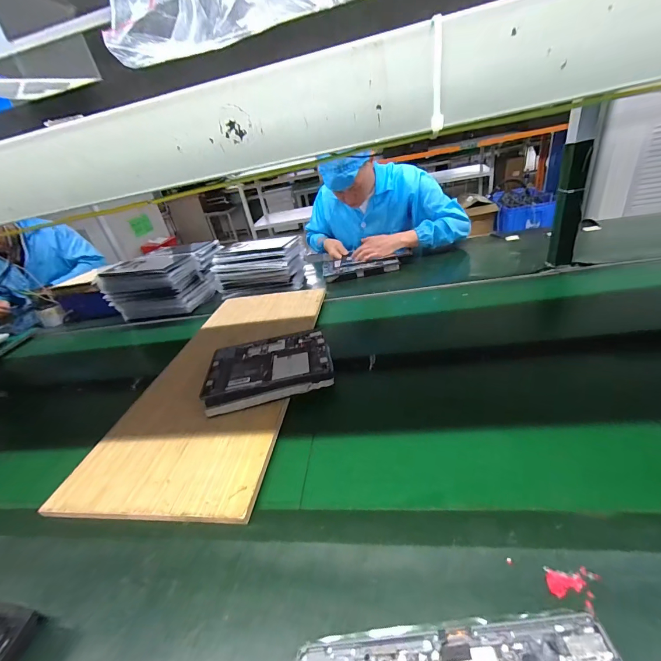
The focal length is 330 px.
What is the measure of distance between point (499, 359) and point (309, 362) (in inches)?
14.14

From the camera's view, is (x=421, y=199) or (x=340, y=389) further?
(x=421, y=199)

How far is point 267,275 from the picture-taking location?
3.495 feet

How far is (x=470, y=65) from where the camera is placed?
178 millimetres

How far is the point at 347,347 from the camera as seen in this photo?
93.4 centimetres

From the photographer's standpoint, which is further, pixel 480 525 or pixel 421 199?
pixel 421 199

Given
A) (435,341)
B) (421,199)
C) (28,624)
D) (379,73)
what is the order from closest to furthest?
(379,73) → (28,624) → (435,341) → (421,199)

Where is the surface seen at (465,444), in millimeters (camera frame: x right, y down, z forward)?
(207, 175, 503)

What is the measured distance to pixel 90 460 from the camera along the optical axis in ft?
1.90

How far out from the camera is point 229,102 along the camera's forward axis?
0.20 meters

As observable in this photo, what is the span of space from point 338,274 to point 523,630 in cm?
93.7

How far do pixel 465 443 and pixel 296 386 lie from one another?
0.982ft

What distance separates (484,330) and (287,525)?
2.280 ft

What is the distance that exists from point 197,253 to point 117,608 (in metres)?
0.99

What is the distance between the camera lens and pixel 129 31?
27.2cm

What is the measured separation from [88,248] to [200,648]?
1.87 meters

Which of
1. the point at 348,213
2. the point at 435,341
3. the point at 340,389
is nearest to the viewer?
the point at 340,389

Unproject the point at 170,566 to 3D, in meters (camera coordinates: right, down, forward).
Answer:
(-0.206, 0.304, 0.421)

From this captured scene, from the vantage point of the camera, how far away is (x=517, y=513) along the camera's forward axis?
1.256 ft

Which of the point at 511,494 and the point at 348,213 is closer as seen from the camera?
the point at 511,494

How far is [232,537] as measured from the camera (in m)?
0.43

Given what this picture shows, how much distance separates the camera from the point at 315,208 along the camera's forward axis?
1.36 meters

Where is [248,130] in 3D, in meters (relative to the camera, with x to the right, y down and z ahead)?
(-0.051, -0.124, 0.203)
